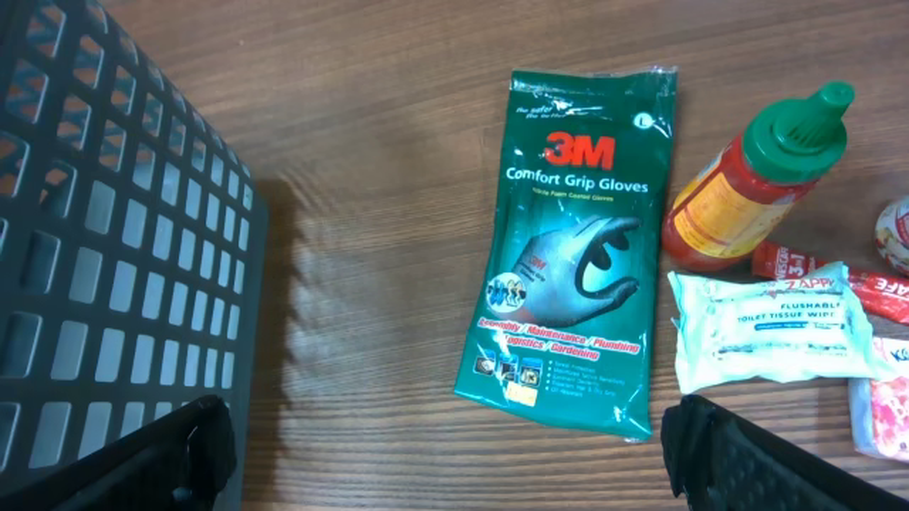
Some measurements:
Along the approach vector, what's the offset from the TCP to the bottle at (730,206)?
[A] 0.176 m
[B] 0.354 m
A

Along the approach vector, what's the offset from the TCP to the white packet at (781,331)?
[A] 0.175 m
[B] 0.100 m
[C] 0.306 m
A

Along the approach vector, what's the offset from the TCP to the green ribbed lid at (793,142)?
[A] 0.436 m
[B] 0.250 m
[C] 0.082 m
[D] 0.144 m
D

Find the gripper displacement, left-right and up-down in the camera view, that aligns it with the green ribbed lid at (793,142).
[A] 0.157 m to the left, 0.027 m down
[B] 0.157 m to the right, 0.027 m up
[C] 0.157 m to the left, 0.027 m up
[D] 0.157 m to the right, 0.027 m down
B

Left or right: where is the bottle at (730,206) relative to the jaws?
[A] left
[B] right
B

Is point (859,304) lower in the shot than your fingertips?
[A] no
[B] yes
A

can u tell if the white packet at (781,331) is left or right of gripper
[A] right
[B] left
A

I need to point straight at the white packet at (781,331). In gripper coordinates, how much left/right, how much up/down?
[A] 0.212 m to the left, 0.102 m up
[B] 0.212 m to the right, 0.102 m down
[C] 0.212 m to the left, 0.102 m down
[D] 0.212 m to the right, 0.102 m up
B

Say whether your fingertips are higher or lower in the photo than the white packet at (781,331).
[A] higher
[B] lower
B

